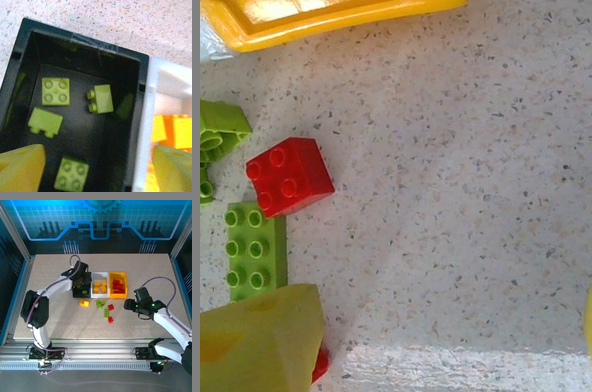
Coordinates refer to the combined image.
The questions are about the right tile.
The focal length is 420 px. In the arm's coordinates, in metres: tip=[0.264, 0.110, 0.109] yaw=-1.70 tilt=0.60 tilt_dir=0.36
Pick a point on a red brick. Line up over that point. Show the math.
Red brick: pixel (289, 175)
Spot straight below the gripper: (520, 240)
Gap right in the picture ≈ -0.109 m
Gap up in the picture ≈ 0.029 m
Picture right, in the arm's axes = (cos(yaw), sin(yaw)) = (cos(-1.70), sin(-1.70)) = (-0.129, -0.992)
Picture up, in the arm's axes = (-sin(yaw), cos(yaw)) = (0.992, -0.129)
Move = gap right × picture right + gap up × picture up = -0.109 × (-0.129, -0.992) + 0.029 × (0.992, -0.129) = (0.043, 0.104) m
Goal = tip + move = (0.264, 0.110) + (0.043, 0.104) = (0.307, 0.214) m
Length of the move = √(0.043² + 0.104²) = 0.113 m
Lined up before the move (within 0.02 m)? 0.113 ≥ 0.02, so no
